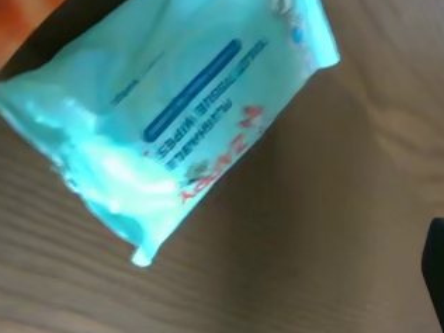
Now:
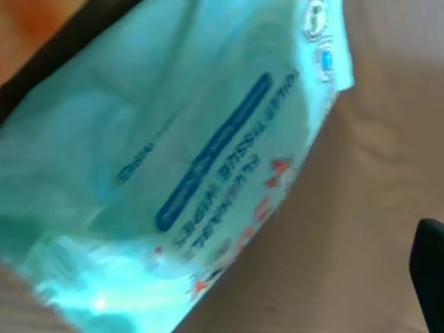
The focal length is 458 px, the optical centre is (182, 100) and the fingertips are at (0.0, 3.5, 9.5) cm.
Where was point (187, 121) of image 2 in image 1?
[167, 67]
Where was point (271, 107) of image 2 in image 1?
[241, 65]
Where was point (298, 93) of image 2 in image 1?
[267, 57]
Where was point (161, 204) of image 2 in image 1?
[147, 123]
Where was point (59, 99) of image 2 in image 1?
[76, 50]
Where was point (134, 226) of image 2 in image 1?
[126, 135]
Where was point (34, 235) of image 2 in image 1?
[62, 138]
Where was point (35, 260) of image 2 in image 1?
[65, 156]
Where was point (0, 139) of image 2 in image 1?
[42, 71]
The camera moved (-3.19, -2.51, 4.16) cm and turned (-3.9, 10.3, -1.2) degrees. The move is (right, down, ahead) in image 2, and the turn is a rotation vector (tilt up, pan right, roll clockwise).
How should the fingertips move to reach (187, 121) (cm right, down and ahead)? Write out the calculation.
Match in image 1: (167, 67)
Lens distortion: small
Without the rotation = (167, 67) rotated by (3.9, -10.3, 1.2) degrees = (84, 33)
Shift in x = 84 - 187 = -103 px
Pixels from centre = 84 - 182 = -98 px
Depth = (focal length * move right - pixels from centre * move ahead) / shift = (458 * (-3.19) - (-98) * 4.16) / (-103) = (-1461.02 - (-407.68)) / (-103) = -1053.34 / (-103) = 10.2 cm
Right of the camera = (x - centre x) * depth / focal length = (187 - 182) * 10.2 / 458 = 0.1 cm
Down from the camera = (y - centre y) * depth / focal length = (121 - 100) * 10.2 / 458 = 0.5 cm
From the fingertips = (right, down, depth) - fingertips = (0.1, 0.5, 10.2) - (0.0, 3.5, 9.5) = (0.1, -3.0, 0.7) cm
Would the fingertips close on that exact spot? no
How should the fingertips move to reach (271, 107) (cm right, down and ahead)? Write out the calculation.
Match in image 1: (241, 65)
Lens distortion: small
Without the rotation = (241, 65) rotated by (3.9, -10.3, 1.2) degrees = (159, 34)
Shift in x = 159 - 271 = -112 px
Pixels from centre = 159 - 182 = -23 px
Depth = (focal length * move right - pixels from centre * move ahead) / shift = (458 * (-3.19) - (-23) * 4.16) / (-112) = (-1461.02 - (-95.68)) / (-112) = -1365.34 / (-112) = 12.2 cm
Right of the camera = (x - centre x) * depth / focal length = (271 - 182) * 12.2 / 458 = 2.4 cm
Down from the camera = (y - centre y) * depth / focal length = (107 - 100) * 12.2 / 458 = 0.2 cm
From the fingertips = (right, down, depth) - fingertips = (2.4, 0.2, 12.2) - (0.0, 3.5, 9.5) = (2.4, -3.3, 2.7) cm
Would the fingertips close on that exact spot? no
